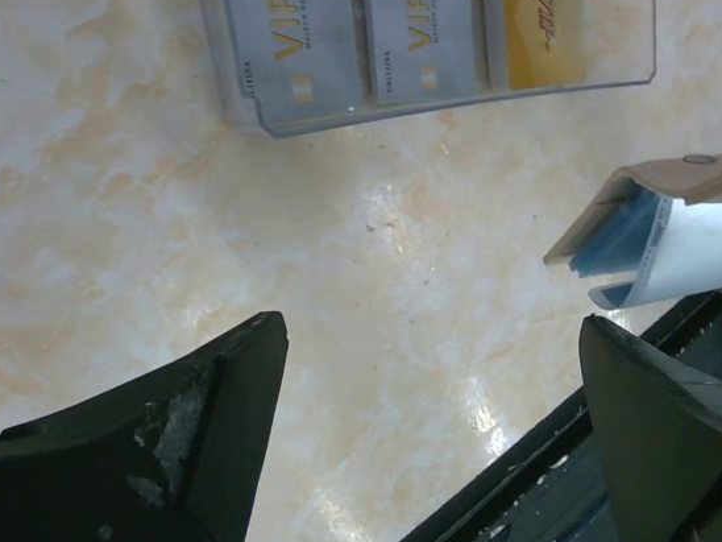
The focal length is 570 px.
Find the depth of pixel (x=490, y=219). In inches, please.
12.5
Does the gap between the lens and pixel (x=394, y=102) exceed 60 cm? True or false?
false
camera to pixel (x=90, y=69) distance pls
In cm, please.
22.7
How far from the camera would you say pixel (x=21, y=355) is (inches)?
9.5
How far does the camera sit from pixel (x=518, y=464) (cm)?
36.9
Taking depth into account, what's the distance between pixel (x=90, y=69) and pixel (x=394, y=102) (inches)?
5.0
